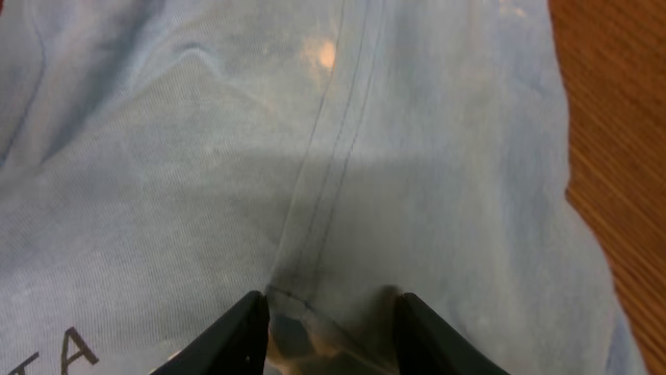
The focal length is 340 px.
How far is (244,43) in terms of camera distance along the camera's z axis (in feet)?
0.433

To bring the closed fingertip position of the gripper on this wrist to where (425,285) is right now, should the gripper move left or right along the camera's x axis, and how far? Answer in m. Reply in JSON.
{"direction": "right", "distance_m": 0.031}

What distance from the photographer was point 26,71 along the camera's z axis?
12.5 centimetres

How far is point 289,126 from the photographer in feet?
0.410

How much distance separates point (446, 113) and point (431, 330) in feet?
0.279

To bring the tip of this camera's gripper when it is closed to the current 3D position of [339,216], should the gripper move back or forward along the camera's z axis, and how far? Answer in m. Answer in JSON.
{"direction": "forward", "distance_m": 0.021}

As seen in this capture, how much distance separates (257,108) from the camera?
0.126 m

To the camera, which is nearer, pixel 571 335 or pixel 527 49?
pixel 571 335

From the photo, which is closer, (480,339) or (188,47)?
(480,339)

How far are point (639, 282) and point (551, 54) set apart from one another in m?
0.090

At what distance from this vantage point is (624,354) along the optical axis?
10.4 centimetres

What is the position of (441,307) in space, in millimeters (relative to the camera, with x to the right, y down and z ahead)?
(36, 39, 109)

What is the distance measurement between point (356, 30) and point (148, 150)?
9.2 centimetres

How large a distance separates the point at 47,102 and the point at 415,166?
0.446ft

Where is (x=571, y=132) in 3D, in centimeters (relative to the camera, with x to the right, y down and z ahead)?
(9.5, -2.1, 13.1)

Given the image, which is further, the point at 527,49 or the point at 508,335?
the point at 527,49

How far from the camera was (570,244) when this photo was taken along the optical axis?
11.3 centimetres

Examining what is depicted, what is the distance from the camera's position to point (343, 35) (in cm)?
13.6

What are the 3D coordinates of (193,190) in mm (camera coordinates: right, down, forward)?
(-48, 1, 117)

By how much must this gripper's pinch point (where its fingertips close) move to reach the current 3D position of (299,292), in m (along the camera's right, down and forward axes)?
(-0.010, -0.001, 0.013)

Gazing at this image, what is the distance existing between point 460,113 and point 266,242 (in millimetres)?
85

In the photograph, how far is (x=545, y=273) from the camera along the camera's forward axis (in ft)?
0.359

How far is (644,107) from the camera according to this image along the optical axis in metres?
0.136

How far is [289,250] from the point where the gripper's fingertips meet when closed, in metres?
0.026

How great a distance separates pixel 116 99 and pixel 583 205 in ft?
0.583
